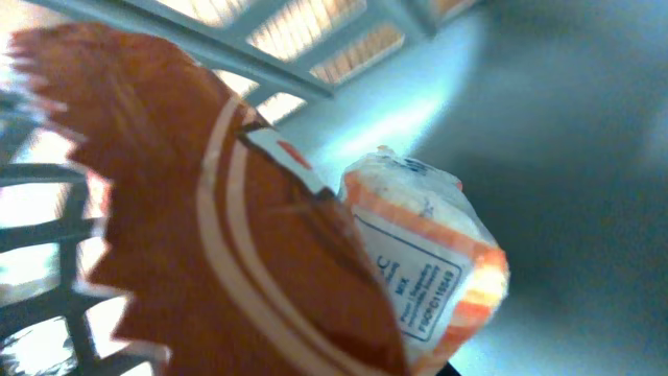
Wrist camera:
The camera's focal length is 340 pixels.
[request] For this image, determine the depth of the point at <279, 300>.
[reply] 0.055 meters.
